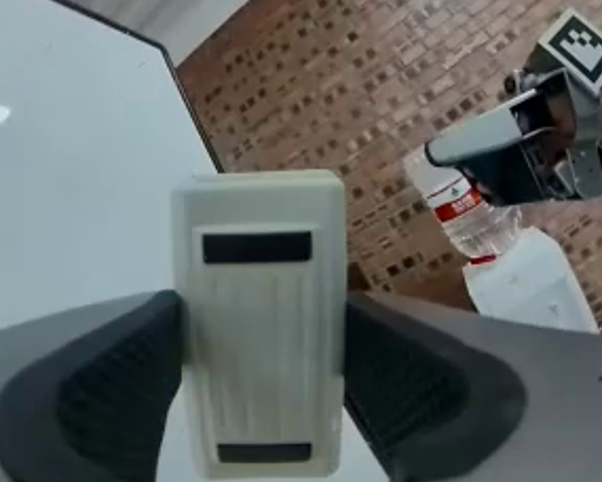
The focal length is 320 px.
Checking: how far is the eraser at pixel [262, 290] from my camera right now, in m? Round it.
0.10 metres.
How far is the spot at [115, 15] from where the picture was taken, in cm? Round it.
149 centimetres.
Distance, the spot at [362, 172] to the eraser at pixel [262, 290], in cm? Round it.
142 centimetres.
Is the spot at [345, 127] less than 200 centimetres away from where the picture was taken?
Yes.
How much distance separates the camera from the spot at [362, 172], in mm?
1453 millimetres.
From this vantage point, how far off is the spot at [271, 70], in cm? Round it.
147 centimetres.
